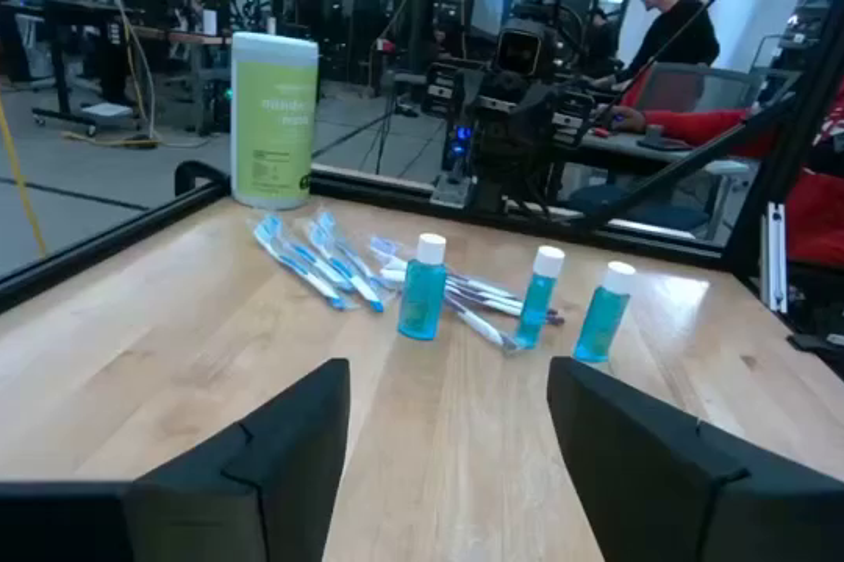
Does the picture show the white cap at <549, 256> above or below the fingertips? above
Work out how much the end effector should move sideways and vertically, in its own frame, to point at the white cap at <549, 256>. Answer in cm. right 11.1 cm and down 6.3 cm
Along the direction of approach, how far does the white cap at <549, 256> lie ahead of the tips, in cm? approximately 29.9 cm
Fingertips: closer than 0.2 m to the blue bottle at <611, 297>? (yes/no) no
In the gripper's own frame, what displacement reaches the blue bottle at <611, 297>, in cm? right 16.0 cm, down 9.2 cm and forward 28.4 cm
